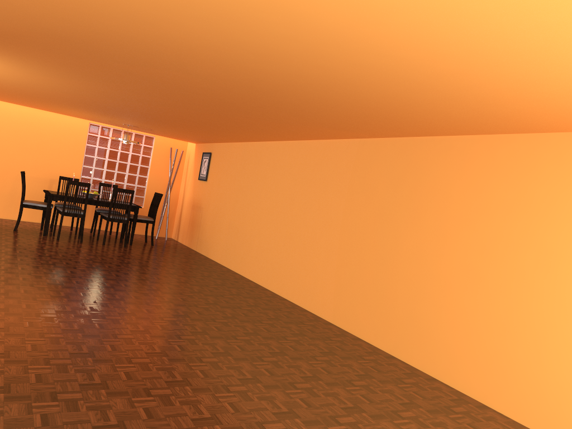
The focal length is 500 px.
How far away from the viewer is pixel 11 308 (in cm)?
333

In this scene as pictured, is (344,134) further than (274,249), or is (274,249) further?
(274,249)

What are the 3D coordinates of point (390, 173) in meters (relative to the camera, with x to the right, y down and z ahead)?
(0.87, -0.34, 4.14)

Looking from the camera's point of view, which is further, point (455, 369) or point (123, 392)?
point (455, 369)

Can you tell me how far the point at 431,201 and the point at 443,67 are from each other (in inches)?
68.4

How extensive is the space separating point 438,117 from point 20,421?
8.83ft

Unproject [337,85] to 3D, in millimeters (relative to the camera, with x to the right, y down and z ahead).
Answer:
(284, -712, 2726)

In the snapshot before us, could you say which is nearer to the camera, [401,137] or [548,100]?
[548,100]

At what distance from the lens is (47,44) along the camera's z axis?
9.82ft

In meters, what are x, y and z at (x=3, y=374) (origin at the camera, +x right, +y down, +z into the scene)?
(-1.33, 0.75, 2.34)

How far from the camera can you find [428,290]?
11.8 feet

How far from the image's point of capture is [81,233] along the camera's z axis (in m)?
6.61

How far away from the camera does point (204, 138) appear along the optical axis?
722 centimetres

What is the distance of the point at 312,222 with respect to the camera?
5047mm

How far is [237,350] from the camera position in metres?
3.29

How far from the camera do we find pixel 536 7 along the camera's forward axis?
1423mm

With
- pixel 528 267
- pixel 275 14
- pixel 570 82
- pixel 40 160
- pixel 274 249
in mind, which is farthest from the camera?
pixel 40 160

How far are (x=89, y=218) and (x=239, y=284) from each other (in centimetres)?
380

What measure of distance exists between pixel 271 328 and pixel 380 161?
1684mm

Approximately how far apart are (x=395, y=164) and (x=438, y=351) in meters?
1.52

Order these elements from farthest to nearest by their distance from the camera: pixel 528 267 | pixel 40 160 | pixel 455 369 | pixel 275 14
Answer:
1. pixel 40 160
2. pixel 455 369
3. pixel 528 267
4. pixel 275 14

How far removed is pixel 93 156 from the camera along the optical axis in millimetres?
8123

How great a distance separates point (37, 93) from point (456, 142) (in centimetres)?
445
